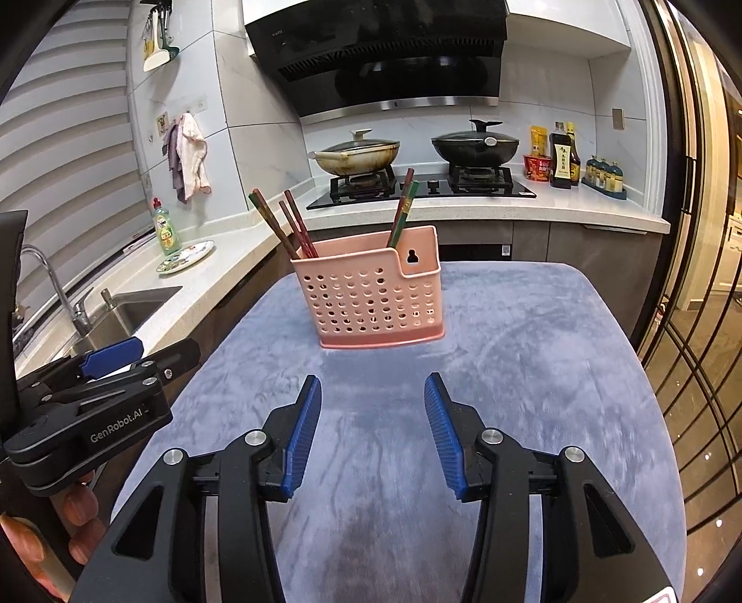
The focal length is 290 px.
Suppose the green chopstick at (413,187) leans over sideways onto the dark brown chopstick at (256,197). Which side of the green chopstick at (413,187) should be propped, right or left, camera's view?
Left.
To shrink the gap between the dark brown chopstick at (256,197) and the green chopstick at (413,187), which way in the picture should the dark brown chopstick at (256,197) be slid, right or left?
Right.
Which way should the camera pan to push the blue-grey cloth at (534,350) further from the centre of the view, right or left?
Left.
